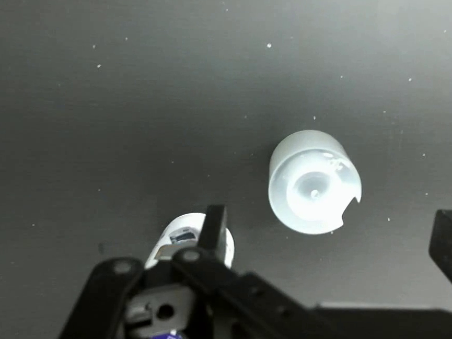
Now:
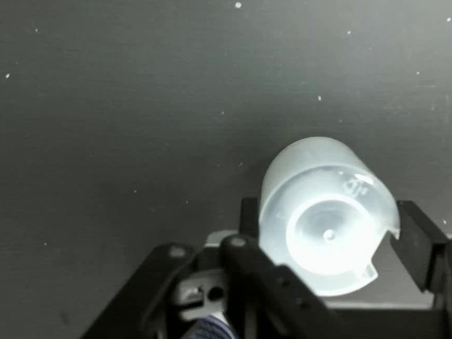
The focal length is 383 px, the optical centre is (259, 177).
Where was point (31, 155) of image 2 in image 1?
[102, 124]
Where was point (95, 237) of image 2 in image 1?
[136, 190]
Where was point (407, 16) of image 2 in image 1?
[382, 73]
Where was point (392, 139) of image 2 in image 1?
[360, 155]
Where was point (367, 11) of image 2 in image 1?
[356, 65]
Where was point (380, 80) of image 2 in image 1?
[358, 112]
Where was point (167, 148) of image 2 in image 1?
[201, 135]
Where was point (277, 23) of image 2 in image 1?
[293, 62]
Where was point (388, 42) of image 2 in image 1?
[367, 87]
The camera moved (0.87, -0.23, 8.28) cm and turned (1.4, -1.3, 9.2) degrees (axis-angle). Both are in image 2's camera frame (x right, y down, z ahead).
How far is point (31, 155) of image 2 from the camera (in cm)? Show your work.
Same point in image 1: (102, 124)
Lens distortion: small
With the camera's turn undone = (102, 124) rotated by (-1.4, 1.3, -9.2) degrees = (107, 159)
Parallax in x = 107 - 31 = 76 px
Pixels from centre = 107 - 259 = -152 px
Depth = (focal length × move right - pixels from centre × move ahead) / parallax = (383 × 0.87 - (-152) × 8.28) / 76 = (333.21 - (-1258.56)) / 76 = 1591.77 / 76 = 20.9 cm
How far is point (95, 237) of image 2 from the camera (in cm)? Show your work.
Same point in image 1: (136, 190)
Lens distortion: small
With the camera's turn undone = (136, 190) rotated by (-1.4, 1.3, -9.2) degrees = (150, 218)
Parallax in x = 150 - 95 = 55 px
Pixels from centre = 150 - 259 = -109 px
Depth = (focal length × move right - pixels from centre × move ahead) / parallax = (383 × 0.87 - (-109) × 8.28) / 55 = (333.21 - (-902.52)) / 55 = 1235.73 / 55 = 22.5 cm
